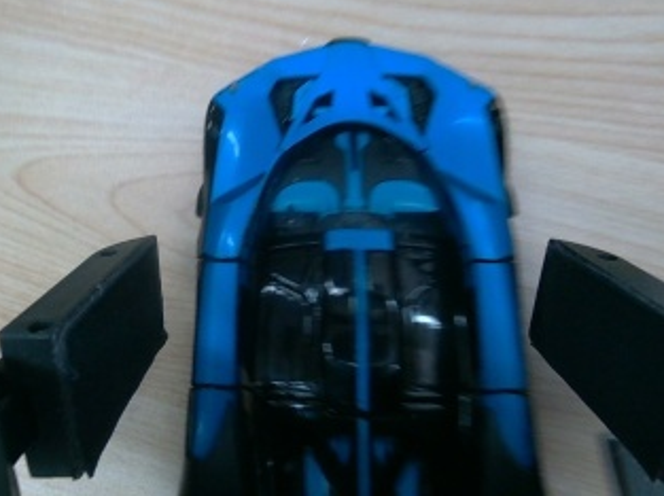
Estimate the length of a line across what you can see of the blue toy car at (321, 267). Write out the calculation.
Actual span ~ 5.3 cm
Edges: (200, 267), (512, 267)
Span in the image = 512 - 200 = 312 px
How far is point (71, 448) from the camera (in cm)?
6.5
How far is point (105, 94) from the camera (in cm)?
13.9
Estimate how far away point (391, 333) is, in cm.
7.2
